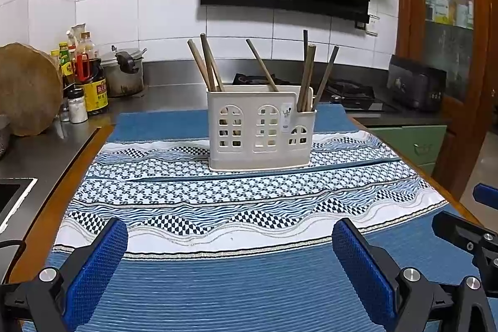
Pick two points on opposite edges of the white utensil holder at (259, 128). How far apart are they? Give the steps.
Physical size ≈ 18.8 cm
Opposite edges: (209, 128), (313, 128)
Size in the image = 313 − 209 = 104 px
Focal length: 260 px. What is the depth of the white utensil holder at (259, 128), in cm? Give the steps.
Depth = focal length × physical size / size in the image = 260 × 18.8 / 104 = 47.0 cm
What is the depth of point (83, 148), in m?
0.584
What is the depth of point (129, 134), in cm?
60.4
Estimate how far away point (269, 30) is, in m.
1.161
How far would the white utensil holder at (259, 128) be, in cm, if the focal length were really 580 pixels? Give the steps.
Depth = focal length × physical size / size in the image = 580 × 18.8 / 104 = 104.8 cm
